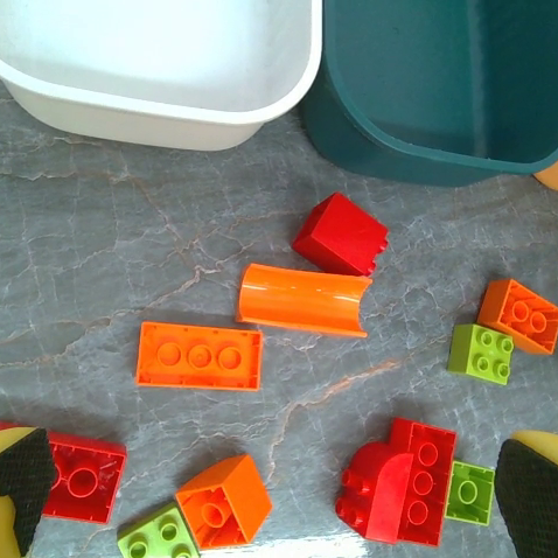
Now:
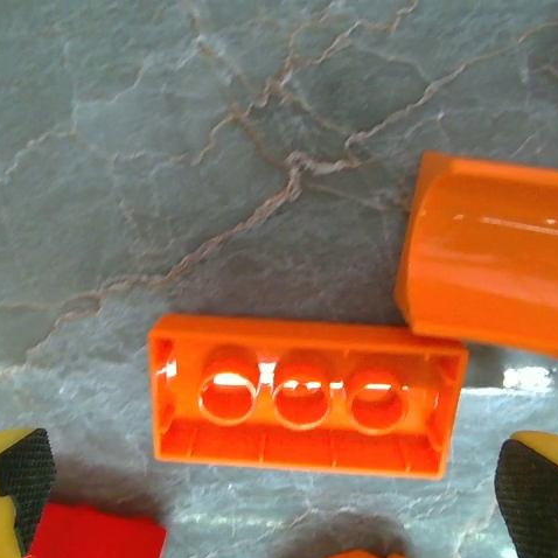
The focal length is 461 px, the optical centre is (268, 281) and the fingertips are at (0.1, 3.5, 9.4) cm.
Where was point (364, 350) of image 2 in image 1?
[225, 334]
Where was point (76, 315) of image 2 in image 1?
[97, 327]
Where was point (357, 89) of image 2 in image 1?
[219, 246]
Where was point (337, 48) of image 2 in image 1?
[213, 233]
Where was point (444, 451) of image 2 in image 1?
[258, 377]
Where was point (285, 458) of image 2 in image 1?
[192, 387]
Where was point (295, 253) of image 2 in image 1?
[197, 302]
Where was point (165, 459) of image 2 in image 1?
[140, 384]
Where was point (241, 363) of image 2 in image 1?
[175, 342]
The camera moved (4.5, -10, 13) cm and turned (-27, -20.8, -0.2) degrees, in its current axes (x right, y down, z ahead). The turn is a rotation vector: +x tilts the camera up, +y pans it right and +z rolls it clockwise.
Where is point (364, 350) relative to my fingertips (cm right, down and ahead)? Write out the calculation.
In image 1: (225, 334)
Lens distortion: small
With the camera's turn undone = (225, 334) rotated by (27, 20.8, 0.2) degrees = (402, 105)
Parallax in y = 105 - 350 = -245 px
Pixels from centre = 105 - 281 = -176 px
Depth = (focal length × move down - pixels from centre × move ahead) / parallax = (461 × (-10) - (-176) × 13) / (-245) = (-4610 - (-2288)) / (-245) = -2322 / (-245) = 9.5 cm
Right of the camera = (x - centre x) × depth / focal length = (364 - 268) × 9.5 / 461 = 2.0 cm
Down from the camera = (y - centre y) × depth / focal length = (350 - 281) × 9.5 / 461 = 1.4 cm
From the fingertips = (right, down, depth) - fingertips = (2.0, 1.4, 9.5) - (0.1, 3.5, 9.4) = (1.9, -2.1, 0.1) cm
Between the fingers? maybe
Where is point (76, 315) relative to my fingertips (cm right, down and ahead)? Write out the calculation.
In image 1: (97, 327)
Lens distortion: small
With the camera's turn undone = (97, 327) rotated by (27, 20.8, 0.2) degrees = (270, 103)
Parallax in y = 103 - 315 = -212 px
Pixels from centre = 103 - 281 = -178 px
Depth = (focal length × move down - pixels from centre × move ahead) / parallax = (461 × (-10) - (-178) × 13) / (-212) = (-4610 - (-2314)) / (-212) = -2296 / (-212) = 10.8 cm
Right of the camera = (x - centre x) × depth / focal length = (76 - 268) × 10.8 / 461 = -4.5 cm
Down from the camera = (y - centre y) × depth / focal length = (315 - 281) × 10.8 / 461 = 0.8 cm
From the fingertips = (right, down, depth) - fingertips = (-4.5, 0.8, 10.8) - (0.1, 3.5, 9.4) = (-4.6, -2.7, 1.4) cm
Between the fingers? no
